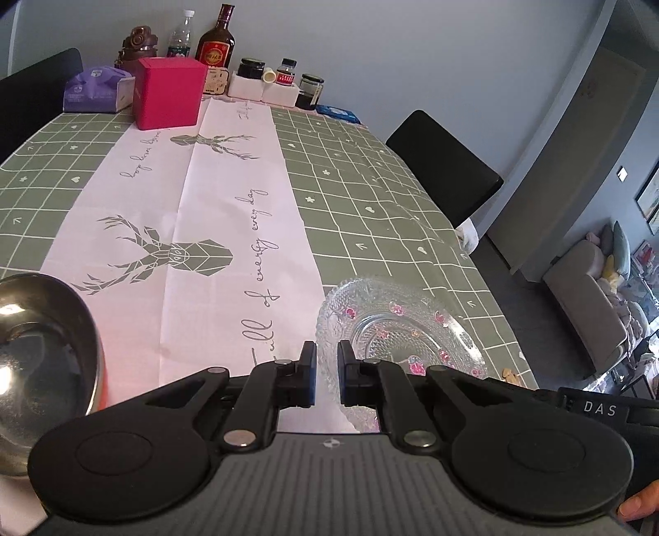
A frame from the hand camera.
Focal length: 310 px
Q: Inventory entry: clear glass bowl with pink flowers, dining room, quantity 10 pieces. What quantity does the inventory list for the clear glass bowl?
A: 10 pieces
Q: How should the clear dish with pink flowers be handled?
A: Gently, since it looks breakable
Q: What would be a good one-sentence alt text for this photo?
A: A black gripper reaches over a long dining table with a glass bowl, a metal bowl and assorted items at the far end.
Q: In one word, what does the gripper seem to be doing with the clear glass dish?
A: Grasping
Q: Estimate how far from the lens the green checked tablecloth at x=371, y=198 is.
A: 0.495 m
